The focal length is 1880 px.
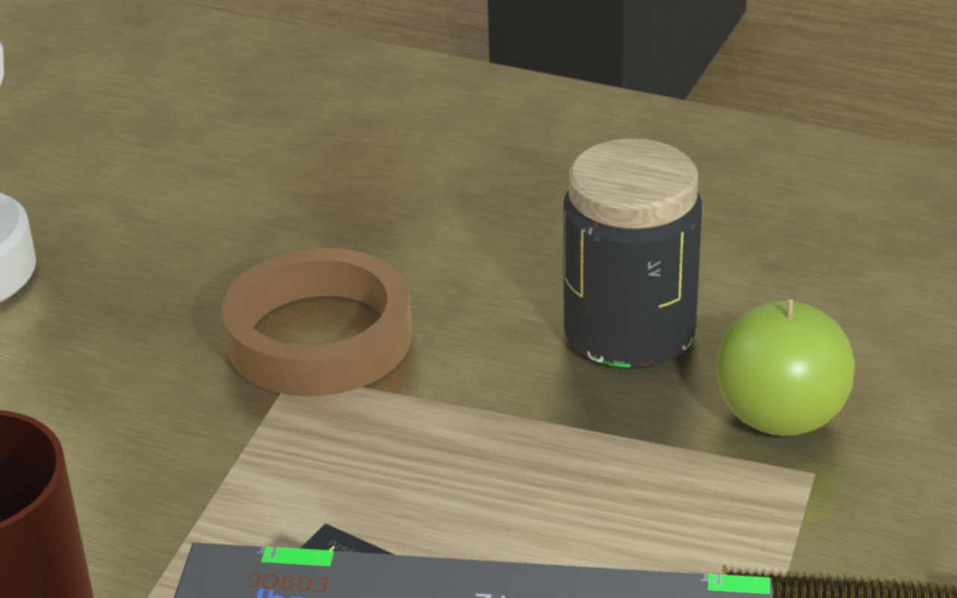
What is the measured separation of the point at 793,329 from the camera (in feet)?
2.956

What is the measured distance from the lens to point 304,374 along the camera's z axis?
957 mm

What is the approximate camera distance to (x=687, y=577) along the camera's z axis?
556 mm

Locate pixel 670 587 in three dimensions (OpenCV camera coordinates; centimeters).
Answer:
(5.7, 8.5, 55.3)

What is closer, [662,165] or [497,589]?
[497,589]

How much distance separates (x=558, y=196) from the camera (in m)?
1.112

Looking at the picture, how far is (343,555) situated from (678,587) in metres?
0.101

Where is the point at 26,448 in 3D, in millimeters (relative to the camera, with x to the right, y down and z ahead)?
(-192, 63, 798)

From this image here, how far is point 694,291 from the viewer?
0.966 meters

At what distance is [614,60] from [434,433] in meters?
1.578

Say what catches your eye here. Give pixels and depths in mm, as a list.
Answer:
- jar [632, 253]: 927 mm

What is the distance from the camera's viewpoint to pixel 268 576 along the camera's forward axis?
56.2cm

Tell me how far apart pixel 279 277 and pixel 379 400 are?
0.104 meters

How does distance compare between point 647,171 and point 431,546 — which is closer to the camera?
point 431,546

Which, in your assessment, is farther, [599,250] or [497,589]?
[599,250]

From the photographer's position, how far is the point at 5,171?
1.152 metres

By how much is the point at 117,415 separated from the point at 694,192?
0.315 metres

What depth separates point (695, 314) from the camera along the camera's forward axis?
98.0 cm
